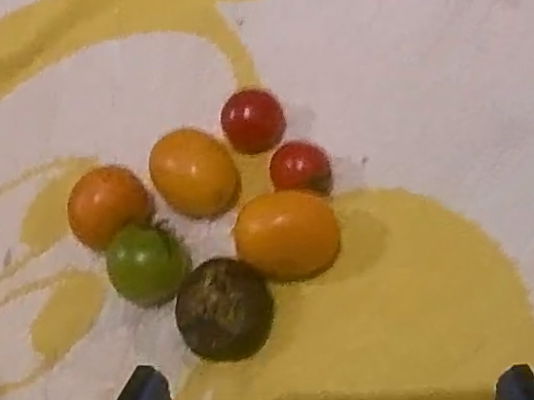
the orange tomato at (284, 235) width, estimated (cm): 4.1
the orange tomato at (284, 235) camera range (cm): 22.8
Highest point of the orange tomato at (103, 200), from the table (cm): 3.0
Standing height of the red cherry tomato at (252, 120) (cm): 1.9
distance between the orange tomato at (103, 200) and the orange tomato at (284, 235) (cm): 8.4
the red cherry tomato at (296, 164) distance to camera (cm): 24.9
